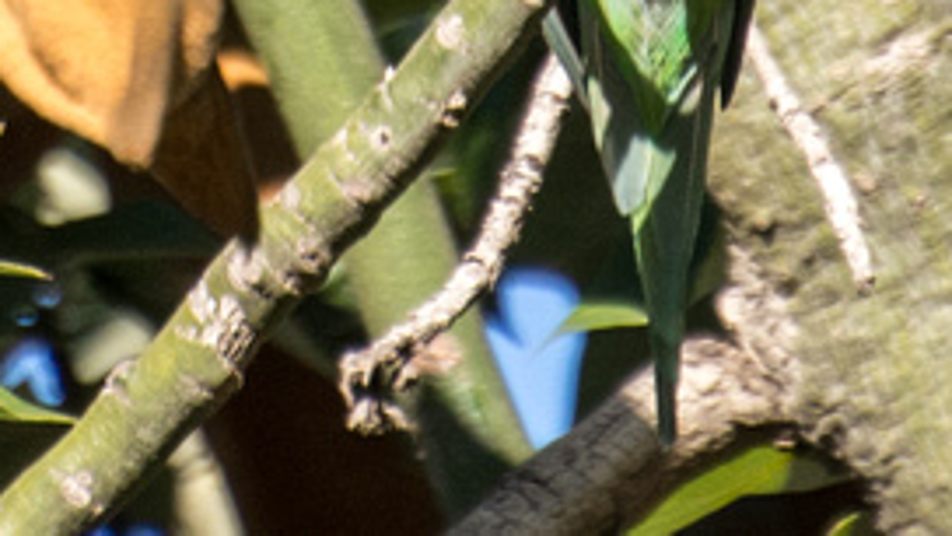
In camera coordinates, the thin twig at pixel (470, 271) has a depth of 55 cm.
